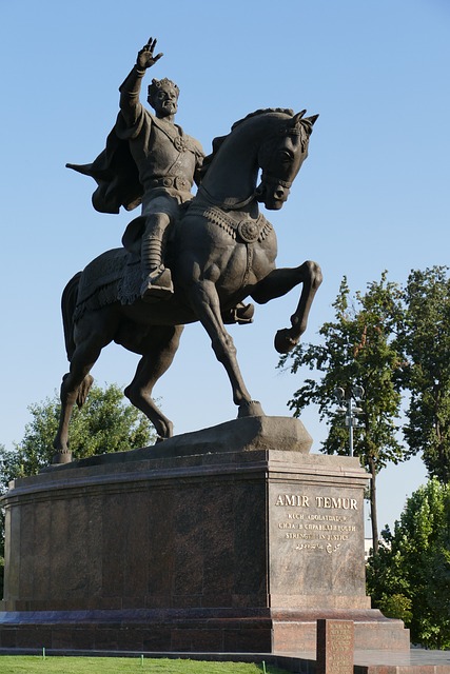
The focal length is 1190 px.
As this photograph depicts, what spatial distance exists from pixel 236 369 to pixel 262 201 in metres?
2.15

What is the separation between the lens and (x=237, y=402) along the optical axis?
14.0m

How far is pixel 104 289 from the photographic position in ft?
52.8

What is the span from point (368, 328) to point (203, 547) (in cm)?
2760

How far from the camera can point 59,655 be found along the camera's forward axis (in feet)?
44.8

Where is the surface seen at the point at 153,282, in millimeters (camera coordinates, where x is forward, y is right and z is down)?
(14266, -860, -651)

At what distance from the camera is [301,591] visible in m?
13.1

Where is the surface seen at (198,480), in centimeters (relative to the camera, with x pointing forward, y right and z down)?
(1349, -30, 163)

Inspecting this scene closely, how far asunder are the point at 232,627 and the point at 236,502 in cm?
140

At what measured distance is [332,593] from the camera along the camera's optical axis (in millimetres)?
13406

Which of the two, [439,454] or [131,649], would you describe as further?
[439,454]

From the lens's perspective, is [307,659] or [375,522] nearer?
[307,659]

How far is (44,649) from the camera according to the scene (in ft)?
44.6

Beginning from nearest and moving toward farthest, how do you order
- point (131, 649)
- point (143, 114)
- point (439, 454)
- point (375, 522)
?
point (131, 649), point (143, 114), point (375, 522), point (439, 454)

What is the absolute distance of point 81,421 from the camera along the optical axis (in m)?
47.8

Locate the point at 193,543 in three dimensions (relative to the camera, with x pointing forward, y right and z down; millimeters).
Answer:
(13461, -358, 2345)

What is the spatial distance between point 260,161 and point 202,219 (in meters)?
1.00

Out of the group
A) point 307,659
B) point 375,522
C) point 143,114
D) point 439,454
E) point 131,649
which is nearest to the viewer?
point 307,659

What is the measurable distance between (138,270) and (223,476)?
3.28 m

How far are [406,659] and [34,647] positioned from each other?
5.04 meters

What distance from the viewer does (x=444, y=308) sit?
52.5 meters

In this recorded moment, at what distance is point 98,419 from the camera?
162 feet

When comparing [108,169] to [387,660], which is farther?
[108,169]
